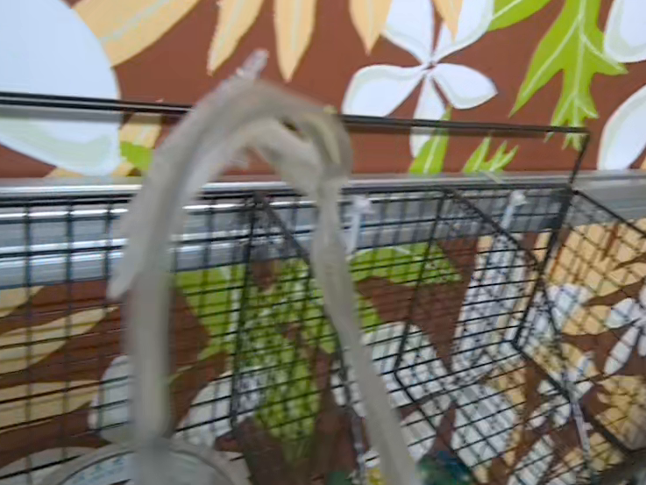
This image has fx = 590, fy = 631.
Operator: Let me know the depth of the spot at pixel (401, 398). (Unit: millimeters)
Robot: The distance between the lens and the spot at pixel (401, 398) is 453 mm.
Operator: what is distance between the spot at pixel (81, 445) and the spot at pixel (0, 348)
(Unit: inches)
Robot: The segment joining the spot at pixel (81, 445) and the spot at pixel (0, 348) has a length of 3.0 in.
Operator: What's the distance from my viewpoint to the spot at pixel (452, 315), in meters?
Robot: From where the picture was taken, the spot at pixel (452, 315) is about 0.436 m away.
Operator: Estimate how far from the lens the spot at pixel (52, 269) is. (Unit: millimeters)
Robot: In this image, the depth of the spot at pixel (52, 269) is roughly 256 mm.
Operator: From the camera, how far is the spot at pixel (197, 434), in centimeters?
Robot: The spot at pixel (197, 434) has a depth from the camera of 37.3 cm.
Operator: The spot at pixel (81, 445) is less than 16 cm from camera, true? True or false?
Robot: False
